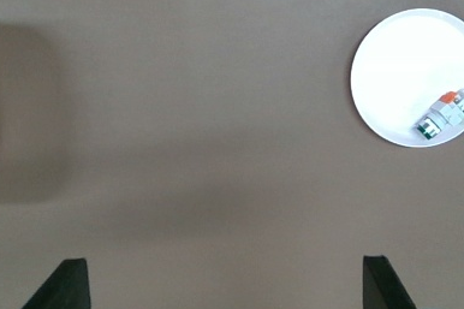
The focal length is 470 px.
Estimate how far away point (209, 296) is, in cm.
67.5
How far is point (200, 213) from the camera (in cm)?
66.3
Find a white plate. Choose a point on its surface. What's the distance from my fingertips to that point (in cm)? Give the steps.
Where the fingertips would meet: pixel (225, 266), depth ≈ 16.4 cm
White plate: pixel (423, 53), depth ≈ 62.6 cm
Forward = object depth - fingertip depth = 62.6 - 16.4 = 46.2 cm
Right of the fingertips ≈ 23.7 cm
Down from the fingertips ≈ -11.8 cm
Total distance = √(forward² + right² + down²) = √(46.2² + 23.7² + (-11.8)²) = 53.2 cm
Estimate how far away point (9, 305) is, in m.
0.69
